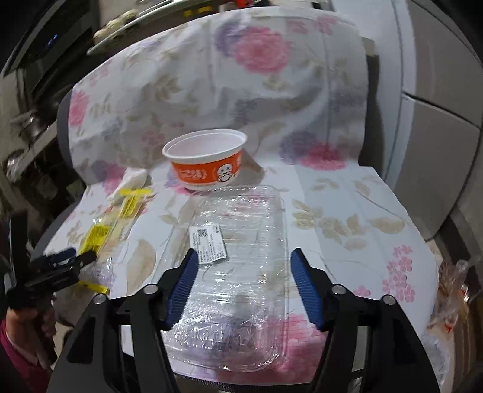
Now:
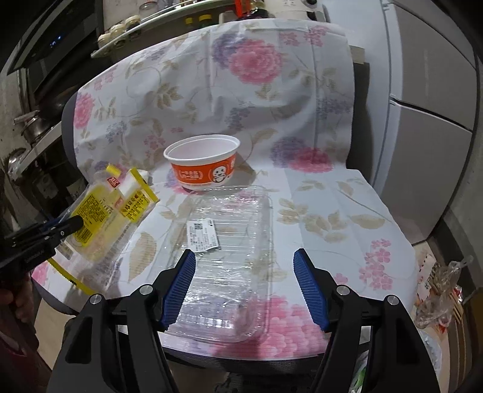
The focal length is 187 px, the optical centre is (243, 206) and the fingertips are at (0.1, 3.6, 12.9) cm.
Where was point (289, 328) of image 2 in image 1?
[309, 350]
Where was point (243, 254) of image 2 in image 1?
[255, 266]
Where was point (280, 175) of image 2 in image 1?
[290, 173]
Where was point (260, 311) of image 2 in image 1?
[276, 332]
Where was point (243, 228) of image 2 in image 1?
[253, 234]
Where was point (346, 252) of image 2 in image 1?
[367, 262]
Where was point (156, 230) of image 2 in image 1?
[155, 237]
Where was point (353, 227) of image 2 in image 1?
[373, 232]
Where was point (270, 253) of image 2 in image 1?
[286, 264]
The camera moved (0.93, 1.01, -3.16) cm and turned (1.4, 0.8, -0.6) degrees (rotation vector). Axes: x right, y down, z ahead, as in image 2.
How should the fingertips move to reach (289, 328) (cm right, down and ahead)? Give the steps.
Match in image 1: (309, 350)
Lens distortion: too large to triangulate
Depth ~ 14.5 cm
Right of the camera ~ 4.4 cm
Down from the camera ~ 11.6 cm
Offset = (right, down, depth) - fingertips = (4.4, 11.6, 14.5) - (0.1, 3.6, 12.9) = (4.3, 8.0, 1.6) cm
Between the fingers? no
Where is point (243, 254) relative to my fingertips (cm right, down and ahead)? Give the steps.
Match in image 1: (255, 266)
Lens distortion: small
With the camera's turn undone = (255, 266) rotated by (-1.4, -0.8, 0.6) degrees = (252, 271)
Parallax in y = 271 - 254 = 17 px
Pixels from centre = 271 - 206 = 65 px
Depth = (focal length * move down - pixels from centre * move ahead) / parallax = (187 * 1.01 - 65 * (-3.16)) / 17 = (188.87 - (-205.4)) / 17 = 394.27 / 17 = 23.2 cm
Right of the camera ~ 0.0 cm
Down from the camera ~ 6.2 cm
Offset = (right, down, depth) - fingertips = (0.0, 6.2, 23.2) - (0.1, 3.6, 12.9) = (-0.1, 2.6, 10.3) cm
Between the fingers? no
